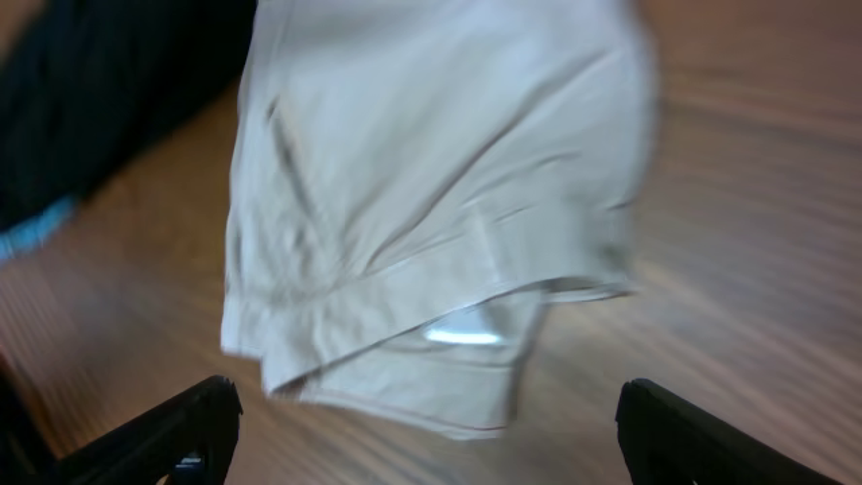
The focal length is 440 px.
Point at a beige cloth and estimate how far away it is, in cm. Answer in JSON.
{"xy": [441, 154], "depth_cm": 25.5}
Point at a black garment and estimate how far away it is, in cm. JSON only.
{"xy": [117, 66], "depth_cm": 40.6}
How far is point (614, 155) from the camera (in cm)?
23.0
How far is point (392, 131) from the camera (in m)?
0.261
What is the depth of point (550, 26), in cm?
24.3
